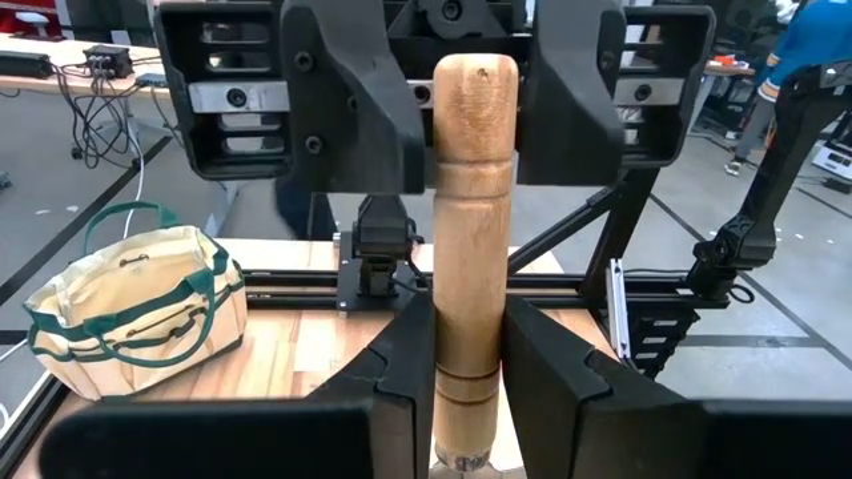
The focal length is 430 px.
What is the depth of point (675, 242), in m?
2.741
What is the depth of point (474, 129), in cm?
8.2
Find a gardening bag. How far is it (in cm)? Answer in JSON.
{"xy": [133, 309], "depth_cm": 42.8}
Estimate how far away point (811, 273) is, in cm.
262.7
